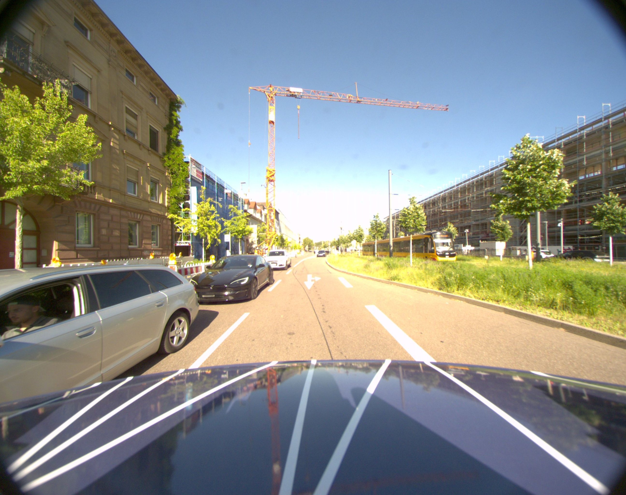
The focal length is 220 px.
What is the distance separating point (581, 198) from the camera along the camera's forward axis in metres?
35.6

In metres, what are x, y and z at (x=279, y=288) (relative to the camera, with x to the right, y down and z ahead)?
(-1.52, 1.69, 9.70)

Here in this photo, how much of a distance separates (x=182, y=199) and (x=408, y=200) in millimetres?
19020

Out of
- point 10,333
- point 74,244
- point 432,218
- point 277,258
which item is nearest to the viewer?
point 10,333

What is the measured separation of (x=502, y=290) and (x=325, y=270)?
37.0 ft

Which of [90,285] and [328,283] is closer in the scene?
[90,285]

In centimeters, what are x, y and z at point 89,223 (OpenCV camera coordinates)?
(-1247, -143, 1219)

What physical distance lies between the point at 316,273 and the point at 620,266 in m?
24.6

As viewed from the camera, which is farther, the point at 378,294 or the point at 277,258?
the point at 277,258

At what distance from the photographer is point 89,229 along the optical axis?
12.2m

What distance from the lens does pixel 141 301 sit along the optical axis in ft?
10.0

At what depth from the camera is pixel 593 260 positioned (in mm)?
18993

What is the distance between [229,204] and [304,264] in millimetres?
12791

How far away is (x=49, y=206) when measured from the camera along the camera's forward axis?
10.1 meters

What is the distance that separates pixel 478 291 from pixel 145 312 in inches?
298

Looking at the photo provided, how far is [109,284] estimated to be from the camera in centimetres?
276

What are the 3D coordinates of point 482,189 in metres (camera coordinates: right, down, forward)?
(41.47, -14.84, 54.31)

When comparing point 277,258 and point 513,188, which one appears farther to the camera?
point 277,258

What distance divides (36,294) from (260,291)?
671cm

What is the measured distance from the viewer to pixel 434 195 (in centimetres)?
7712

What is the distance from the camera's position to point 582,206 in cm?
3435

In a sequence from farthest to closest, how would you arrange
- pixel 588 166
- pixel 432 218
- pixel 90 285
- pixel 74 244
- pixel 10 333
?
pixel 432 218
pixel 588 166
pixel 74 244
pixel 90 285
pixel 10 333

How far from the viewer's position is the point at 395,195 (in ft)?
74.6
